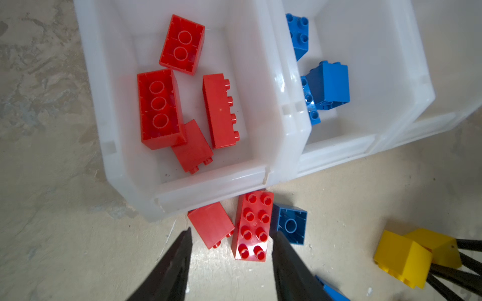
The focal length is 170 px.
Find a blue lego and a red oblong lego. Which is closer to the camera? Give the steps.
Blue lego: pixel (288, 216), depth ≈ 18.0 cm
Red oblong lego: pixel (225, 137), depth ≈ 15.4 cm
Depths: 15.4 < 18.0
Closer to the camera: red oblong lego
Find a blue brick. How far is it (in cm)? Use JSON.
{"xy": [327, 77], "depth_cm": 17.9}
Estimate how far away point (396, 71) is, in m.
0.148
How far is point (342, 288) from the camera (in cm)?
20.2
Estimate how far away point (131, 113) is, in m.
0.125
